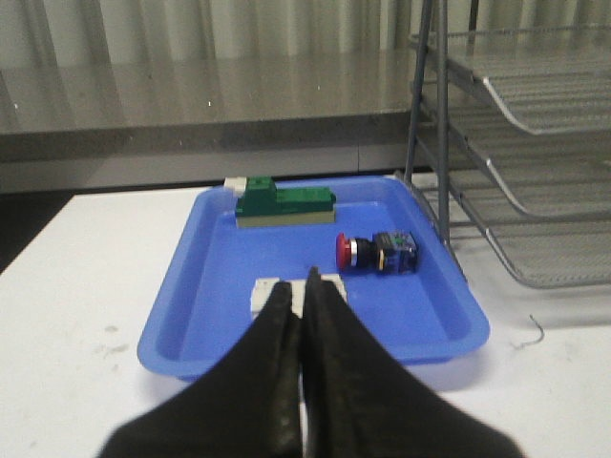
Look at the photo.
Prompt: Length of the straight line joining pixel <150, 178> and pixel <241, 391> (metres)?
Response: 0.666 meters

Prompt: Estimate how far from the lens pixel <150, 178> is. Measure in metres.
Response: 0.694 meters

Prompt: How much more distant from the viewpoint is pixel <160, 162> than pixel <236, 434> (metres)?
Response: 0.625 meters

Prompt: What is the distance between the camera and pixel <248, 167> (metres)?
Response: 0.692 meters

